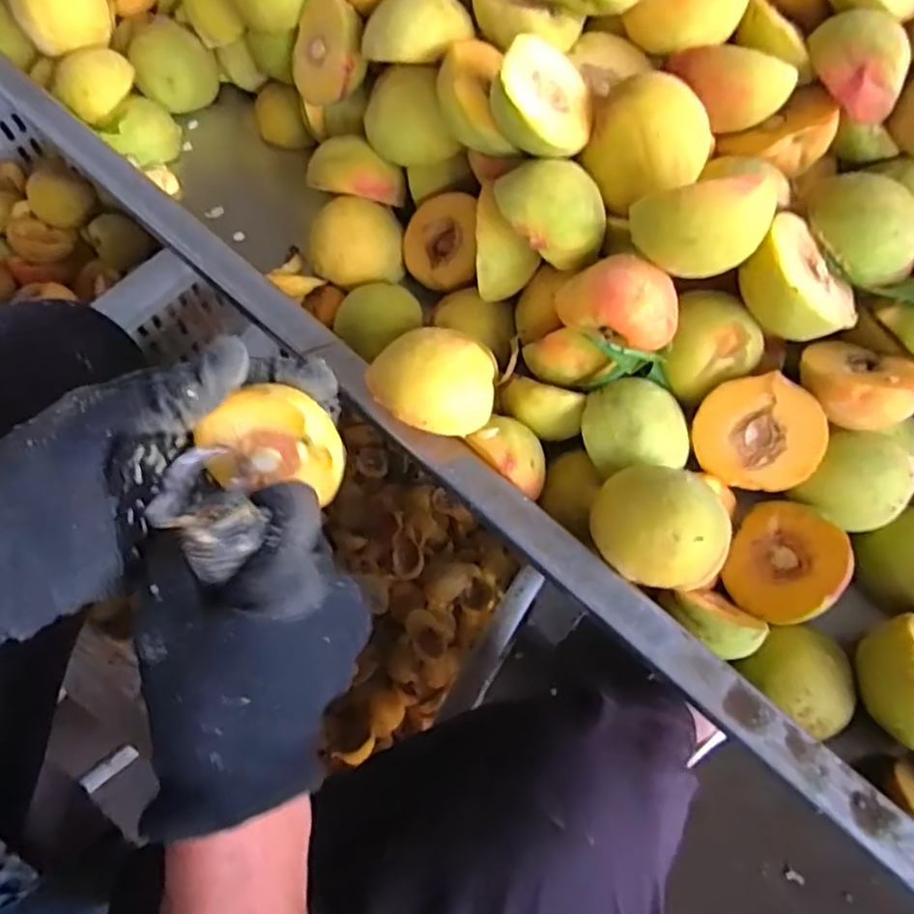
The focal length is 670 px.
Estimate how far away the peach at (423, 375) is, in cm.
33.6
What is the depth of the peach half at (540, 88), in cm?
34.0
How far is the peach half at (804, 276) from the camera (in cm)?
33.2
